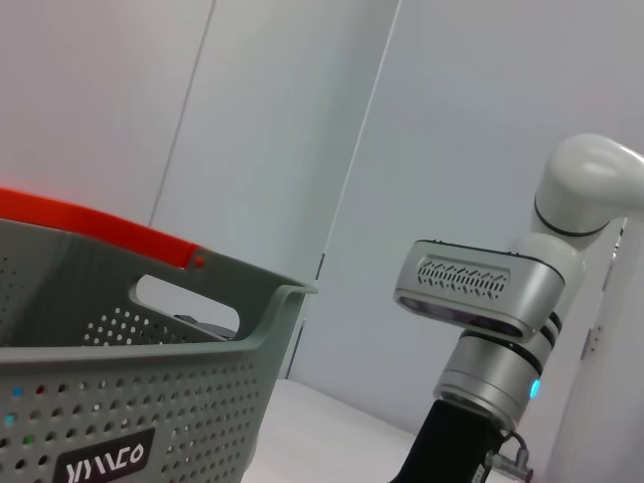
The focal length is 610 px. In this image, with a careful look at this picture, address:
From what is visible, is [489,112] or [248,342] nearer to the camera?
[248,342]

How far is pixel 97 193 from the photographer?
575mm

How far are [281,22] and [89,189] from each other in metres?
0.340

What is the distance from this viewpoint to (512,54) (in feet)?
2.950

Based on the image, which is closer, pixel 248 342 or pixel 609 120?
pixel 248 342

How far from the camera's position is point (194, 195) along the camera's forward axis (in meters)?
0.695

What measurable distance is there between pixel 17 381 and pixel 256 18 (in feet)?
1.909

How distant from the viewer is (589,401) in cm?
81.4

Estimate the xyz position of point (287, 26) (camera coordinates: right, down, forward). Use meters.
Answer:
(-0.036, -0.275, 0.773)

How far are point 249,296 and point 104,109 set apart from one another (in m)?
0.233

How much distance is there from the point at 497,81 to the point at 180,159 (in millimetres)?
500

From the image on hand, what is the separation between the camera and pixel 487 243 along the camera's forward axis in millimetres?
887

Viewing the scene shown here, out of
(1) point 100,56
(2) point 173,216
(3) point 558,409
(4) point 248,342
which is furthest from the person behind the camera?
(3) point 558,409

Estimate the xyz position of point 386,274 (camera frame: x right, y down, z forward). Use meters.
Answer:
(0.109, 0.044, 0.941)

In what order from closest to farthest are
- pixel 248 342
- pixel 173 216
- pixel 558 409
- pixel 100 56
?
pixel 248 342, pixel 100 56, pixel 173 216, pixel 558 409

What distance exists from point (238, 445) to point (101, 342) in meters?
0.190

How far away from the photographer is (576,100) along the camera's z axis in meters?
0.860

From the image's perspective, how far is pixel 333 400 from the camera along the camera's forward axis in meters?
0.933

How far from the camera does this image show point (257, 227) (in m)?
0.819

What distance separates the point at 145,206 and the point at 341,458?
1.160 feet

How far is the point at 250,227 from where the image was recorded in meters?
0.805

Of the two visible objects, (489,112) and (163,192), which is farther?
(489,112)

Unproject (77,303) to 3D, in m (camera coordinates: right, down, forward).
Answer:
(-0.204, 0.050, 0.531)
